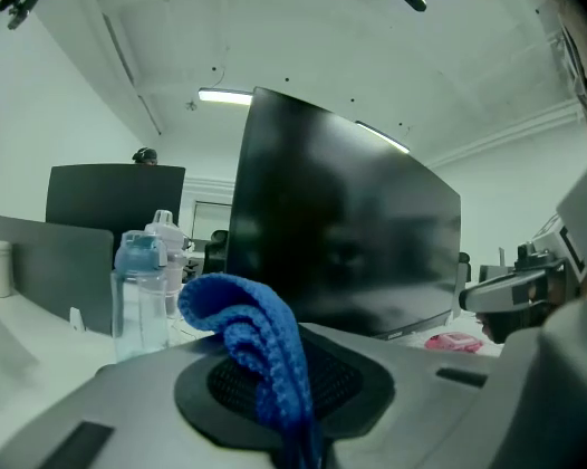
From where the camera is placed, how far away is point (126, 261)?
0.152 metres

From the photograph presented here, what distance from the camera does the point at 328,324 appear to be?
231mm

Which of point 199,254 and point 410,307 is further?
point 199,254

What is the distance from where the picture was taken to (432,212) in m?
0.335

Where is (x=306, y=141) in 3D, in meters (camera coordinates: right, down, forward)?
(0.019, -0.128, 0.217)

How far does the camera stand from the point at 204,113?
8.012 feet

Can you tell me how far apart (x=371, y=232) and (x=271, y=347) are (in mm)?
236

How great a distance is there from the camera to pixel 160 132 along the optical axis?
2.567 meters

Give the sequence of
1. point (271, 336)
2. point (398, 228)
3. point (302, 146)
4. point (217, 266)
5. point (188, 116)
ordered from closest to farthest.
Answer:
point (271, 336)
point (302, 146)
point (398, 228)
point (217, 266)
point (188, 116)

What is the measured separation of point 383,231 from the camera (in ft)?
0.879

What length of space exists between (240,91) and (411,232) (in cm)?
243.9

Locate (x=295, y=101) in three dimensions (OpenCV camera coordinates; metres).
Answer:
(0.005, -0.194, 0.211)

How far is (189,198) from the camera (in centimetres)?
299.0

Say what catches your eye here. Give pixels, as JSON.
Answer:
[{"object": "cloth", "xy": [249, 328]}]

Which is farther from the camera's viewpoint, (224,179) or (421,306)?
(224,179)

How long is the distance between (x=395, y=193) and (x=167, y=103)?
3.676 m

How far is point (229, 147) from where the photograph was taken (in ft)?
9.954

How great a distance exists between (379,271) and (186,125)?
394.4 centimetres
